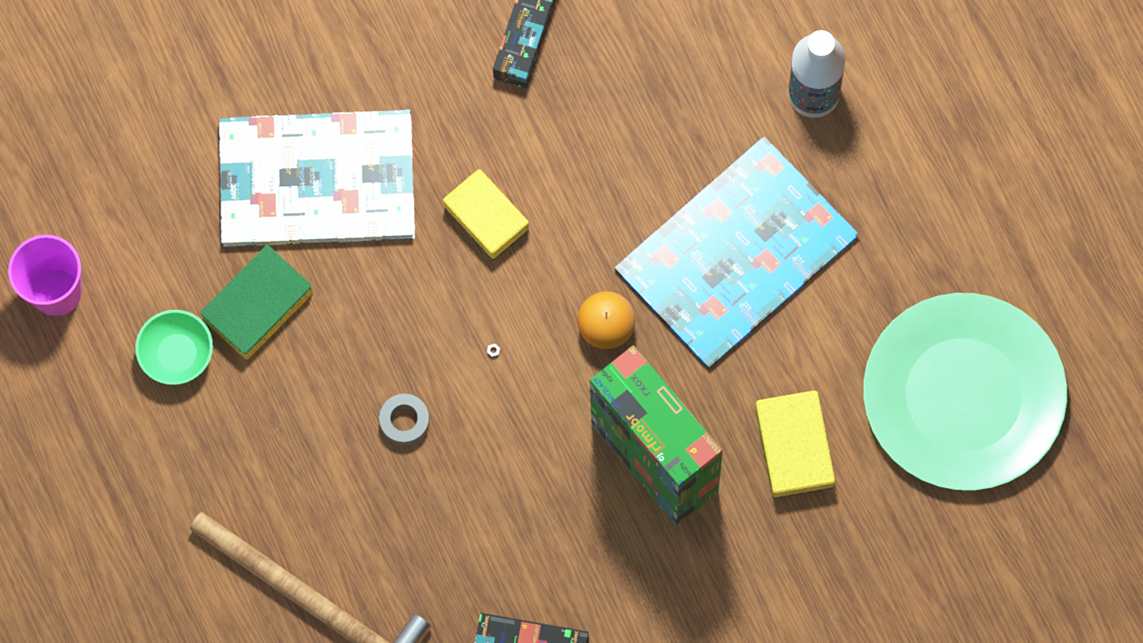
the book at x=736, y=252 span (m):
0.24
est. distance the cup at x=46, y=274 to the bottle at x=816, y=74 (m):
0.94
object width the book at x=736, y=252 (m):
0.16
